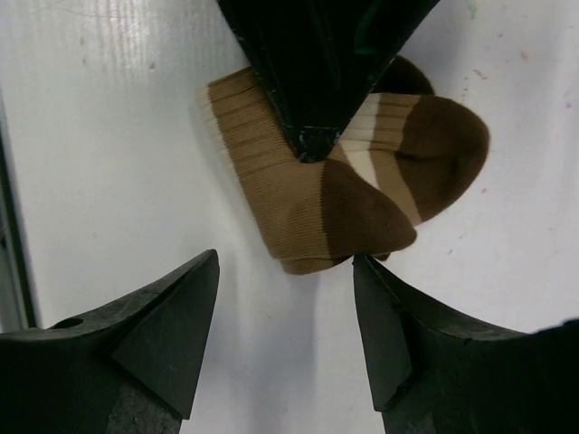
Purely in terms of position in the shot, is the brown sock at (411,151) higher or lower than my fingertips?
Higher.
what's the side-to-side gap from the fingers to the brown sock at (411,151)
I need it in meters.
0.060m to the right.
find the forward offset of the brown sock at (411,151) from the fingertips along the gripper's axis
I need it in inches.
2.1in.
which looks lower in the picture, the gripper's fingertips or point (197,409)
Point (197,409).
